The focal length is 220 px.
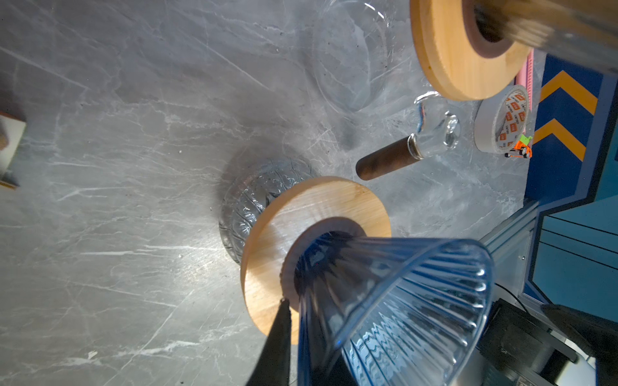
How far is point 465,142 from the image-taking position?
1.090ft

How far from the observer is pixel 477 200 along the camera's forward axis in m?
0.387

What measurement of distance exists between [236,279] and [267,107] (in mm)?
165

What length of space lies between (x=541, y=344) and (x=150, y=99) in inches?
20.52

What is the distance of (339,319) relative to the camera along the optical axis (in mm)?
71

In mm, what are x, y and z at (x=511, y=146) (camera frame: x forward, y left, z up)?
(345, -337, 64)

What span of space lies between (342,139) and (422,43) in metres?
0.133

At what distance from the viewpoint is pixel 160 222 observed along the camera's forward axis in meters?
0.185

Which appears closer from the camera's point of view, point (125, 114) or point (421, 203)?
point (125, 114)

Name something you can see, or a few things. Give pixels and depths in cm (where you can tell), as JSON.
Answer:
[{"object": "tape roll", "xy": [501, 119]}, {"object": "glass knob", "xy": [384, 163]}, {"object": "blue dripper", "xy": [401, 300]}, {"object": "wooden collar", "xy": [300, 213], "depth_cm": 11.2}]

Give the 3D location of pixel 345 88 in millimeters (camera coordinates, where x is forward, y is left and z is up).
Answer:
(224, -46, 97)

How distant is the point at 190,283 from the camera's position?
208 mm

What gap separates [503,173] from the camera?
0.403 meters

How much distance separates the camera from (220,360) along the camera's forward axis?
9.68 inches

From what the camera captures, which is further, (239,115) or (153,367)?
(153,367)

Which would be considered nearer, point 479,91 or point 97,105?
point 479,91

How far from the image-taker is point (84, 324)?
18.0 cm

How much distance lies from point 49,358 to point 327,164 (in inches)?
11.33
